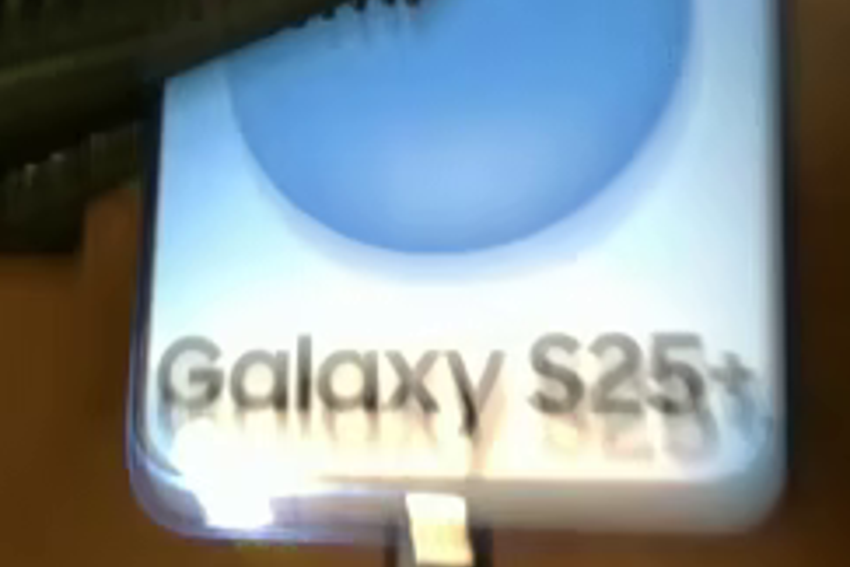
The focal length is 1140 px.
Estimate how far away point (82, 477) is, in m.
0.385
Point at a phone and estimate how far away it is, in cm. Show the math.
Position in the image: (466, 253)
Edges: (159, 140), (781, 140)
Size in the image = 781 - 159 = 622 px
Physical size: about 6.9 cm
Distance = focal length * physical size / size in the image = 1140 * 6.9 / 622 = 12.6 cm
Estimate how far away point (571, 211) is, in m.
0.120
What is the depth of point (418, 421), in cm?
12.0
